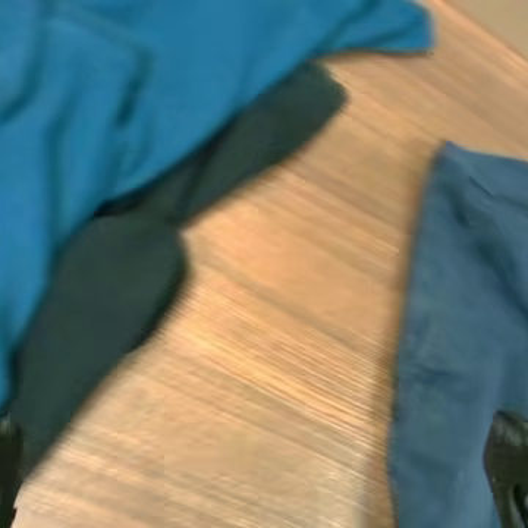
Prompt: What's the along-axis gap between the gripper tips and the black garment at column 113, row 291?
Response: Approximately 13.2 cm.

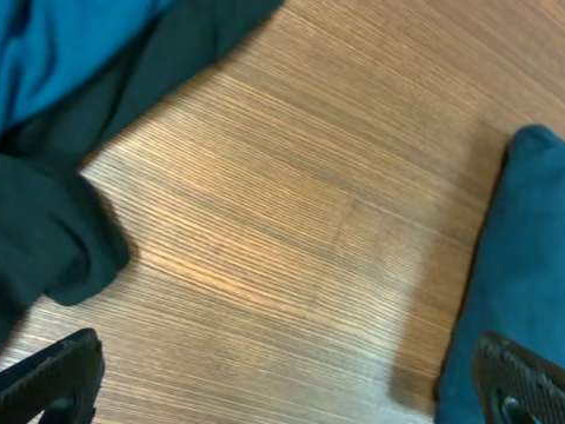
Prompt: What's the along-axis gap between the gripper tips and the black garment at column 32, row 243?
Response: Approximately 8.5 cm.

